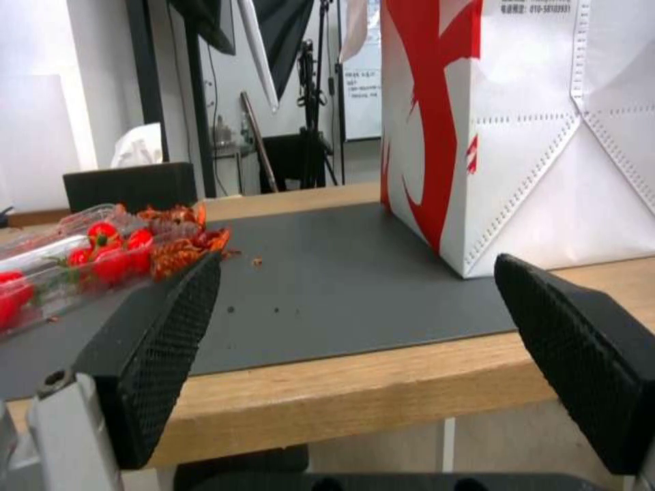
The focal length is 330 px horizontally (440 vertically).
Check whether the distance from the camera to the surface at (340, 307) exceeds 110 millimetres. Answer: Yes.
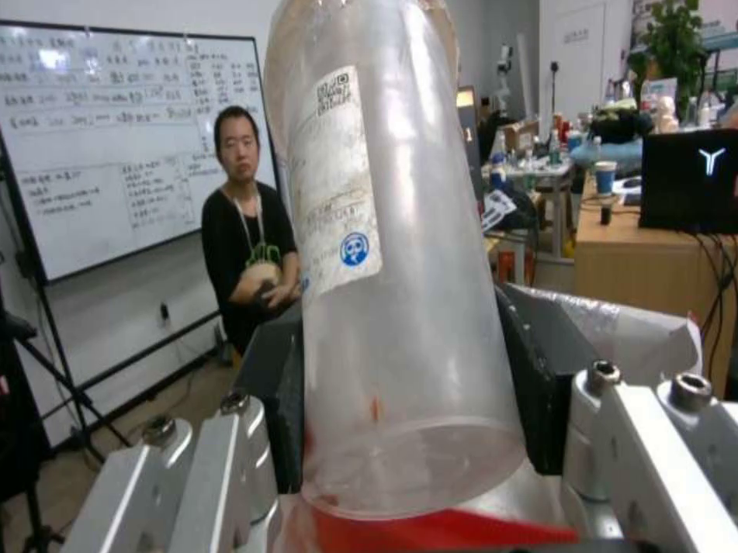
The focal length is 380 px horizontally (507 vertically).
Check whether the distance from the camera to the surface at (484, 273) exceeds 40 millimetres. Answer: Yes.
